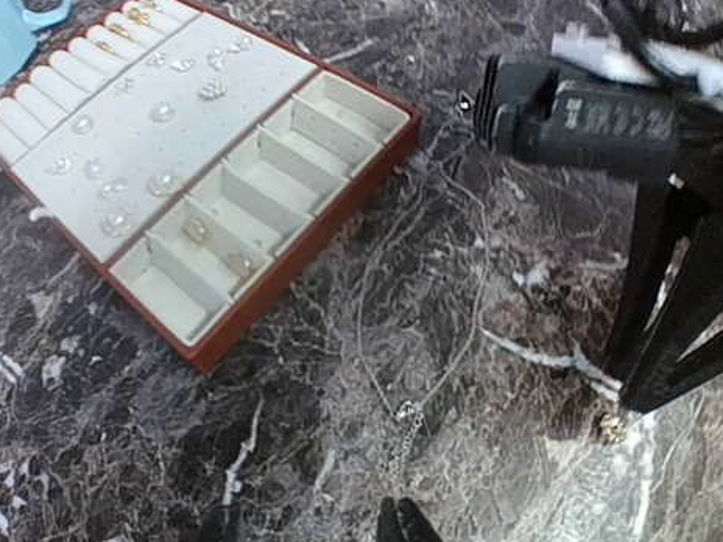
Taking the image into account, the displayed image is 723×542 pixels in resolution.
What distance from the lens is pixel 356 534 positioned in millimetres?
189

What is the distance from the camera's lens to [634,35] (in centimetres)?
10.6

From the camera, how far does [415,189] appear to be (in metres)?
0.256

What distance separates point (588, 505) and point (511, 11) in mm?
297

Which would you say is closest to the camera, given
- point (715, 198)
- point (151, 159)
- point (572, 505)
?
point (715, 198)

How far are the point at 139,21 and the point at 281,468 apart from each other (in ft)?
0.881

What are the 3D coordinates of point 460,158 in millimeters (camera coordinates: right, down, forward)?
(51, -57, 265)

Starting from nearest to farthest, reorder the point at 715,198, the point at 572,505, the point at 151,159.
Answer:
the point at 715,198 → the point at 572,505 → the point at 151,159

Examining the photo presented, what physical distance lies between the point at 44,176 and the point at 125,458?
0.142 meters

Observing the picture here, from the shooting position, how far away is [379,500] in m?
0.195

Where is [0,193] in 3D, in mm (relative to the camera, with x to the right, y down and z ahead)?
(-204, -42, 253)

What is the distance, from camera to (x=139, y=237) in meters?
0.217

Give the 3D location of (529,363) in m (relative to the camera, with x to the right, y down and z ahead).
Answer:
(0.072, 0.040, 0.220)

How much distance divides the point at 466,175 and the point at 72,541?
0.811ft

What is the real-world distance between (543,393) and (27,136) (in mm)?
286

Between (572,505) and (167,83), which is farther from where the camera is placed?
(167,83)

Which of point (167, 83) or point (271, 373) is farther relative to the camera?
point (167, 83)

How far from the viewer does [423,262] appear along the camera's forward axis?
24.0 centimetres

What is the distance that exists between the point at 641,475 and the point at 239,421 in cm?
17.2

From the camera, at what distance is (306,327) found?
0.225m

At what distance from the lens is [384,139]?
0.248 meters

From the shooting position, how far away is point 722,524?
0.186 metres

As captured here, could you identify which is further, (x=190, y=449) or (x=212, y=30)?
(x=212, y=30)
